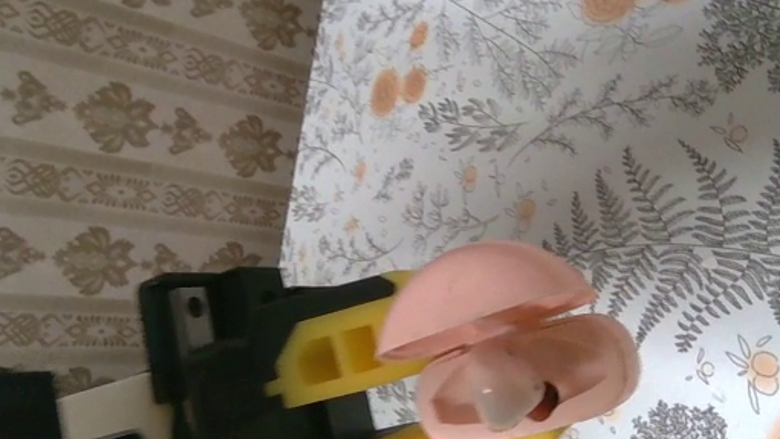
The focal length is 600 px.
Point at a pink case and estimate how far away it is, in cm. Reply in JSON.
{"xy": [490, 292], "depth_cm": 11.1}
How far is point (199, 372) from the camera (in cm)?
15.0
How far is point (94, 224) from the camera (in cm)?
57.7
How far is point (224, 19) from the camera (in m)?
0.62
